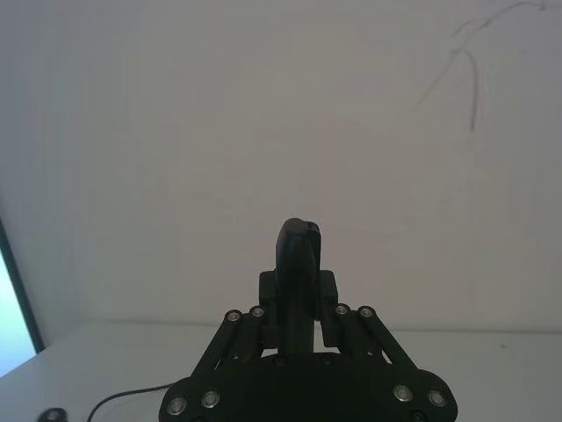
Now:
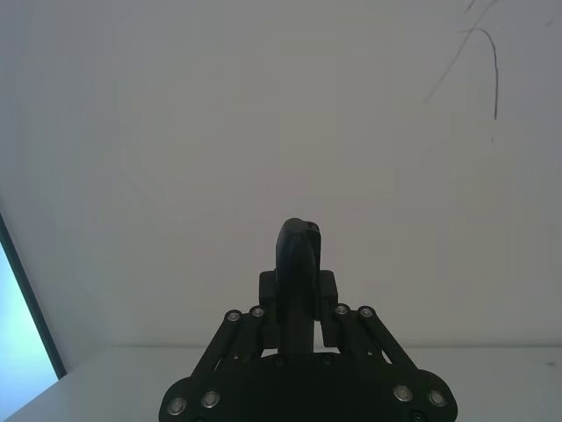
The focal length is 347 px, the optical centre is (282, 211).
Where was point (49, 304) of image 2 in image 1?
[36, 280]
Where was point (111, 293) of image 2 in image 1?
[103, 271]
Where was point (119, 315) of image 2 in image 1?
[108, 293]
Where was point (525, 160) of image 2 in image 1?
[496, 168]
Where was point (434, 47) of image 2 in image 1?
[425, 62]
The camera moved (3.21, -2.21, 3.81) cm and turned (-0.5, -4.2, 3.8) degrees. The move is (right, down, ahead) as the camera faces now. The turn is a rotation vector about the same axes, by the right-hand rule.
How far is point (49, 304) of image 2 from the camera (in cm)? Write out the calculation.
Same point in image 1: (36, 280)
Lens distortion: small
Corrected for the turn = (36, 280) rotated by (0.5, 4.2, -3.8) degrees = (77, 288)
Shift in x = 77 − 49 = 28 px
Pixels from centre = 77 − 282 = -205 px
Depth = (focal length × move right − pixels from centre × move ahead) / shift = (347 × 3.21 − (-205) × 3.81) / 28 = (1113.87 − (-781.05)) / 28 = 1894.92 / 28 = 67.7 cm
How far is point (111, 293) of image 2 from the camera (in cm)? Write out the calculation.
Same point in image 1: (103, 271)
Lens distortion: small
Corrected for the turn = (103, 271) rotated by (0.5, 4.2, -3.8) degrees = (138, 276)
Shift in x = 138 − 111 = 27 px
Pixels from centre = 138 − 282 = -144 px
Depth = (focal length × move right − pixels from centre × move ahead) / shift = (347 × 3.21 − (-144) × 3.81) / 27 = (1113.87 − (-548.64)) / 27 = 1662.51 / 27 = 61.6 cm
